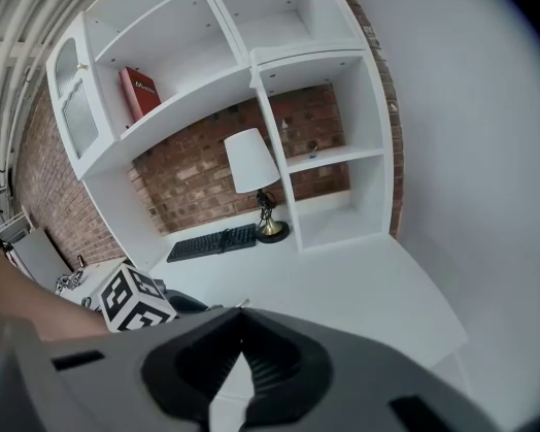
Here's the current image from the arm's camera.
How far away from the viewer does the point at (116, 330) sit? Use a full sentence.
The point at (116, 330) appears at a camera distance of 9.8 cm.
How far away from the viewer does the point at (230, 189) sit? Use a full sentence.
The point at (230, 189) appears at a camera distance of 70.1 cm.
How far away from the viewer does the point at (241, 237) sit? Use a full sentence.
The point at (241, 237) appears at a camera distance of 60.3 cm.
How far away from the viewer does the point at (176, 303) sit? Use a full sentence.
The point at (176, 303) appears at a camera distance of 23.5 cm.
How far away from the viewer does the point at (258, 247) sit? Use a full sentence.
The point at (258, 247) appears at a camera distance of 56.0 cm.
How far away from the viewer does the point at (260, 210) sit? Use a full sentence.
The point at (260, 210) appears at a camera distance of 67.6 cm.
